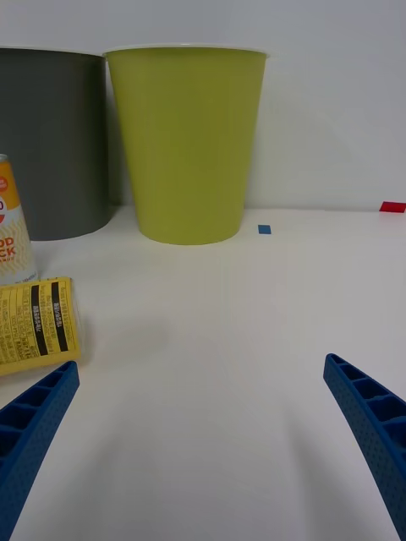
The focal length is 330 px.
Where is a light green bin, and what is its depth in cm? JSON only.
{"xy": [188, 144], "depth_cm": 38.5}
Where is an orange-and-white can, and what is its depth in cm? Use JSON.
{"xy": [13, 225], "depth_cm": 31.2}
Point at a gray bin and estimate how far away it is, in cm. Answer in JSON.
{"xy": [52, 144], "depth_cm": 40.2}
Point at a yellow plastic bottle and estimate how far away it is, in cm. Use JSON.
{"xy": [38, 325], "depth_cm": 22.1}
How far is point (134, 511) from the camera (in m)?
0.166
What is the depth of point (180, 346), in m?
0.276
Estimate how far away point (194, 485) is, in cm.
17.8
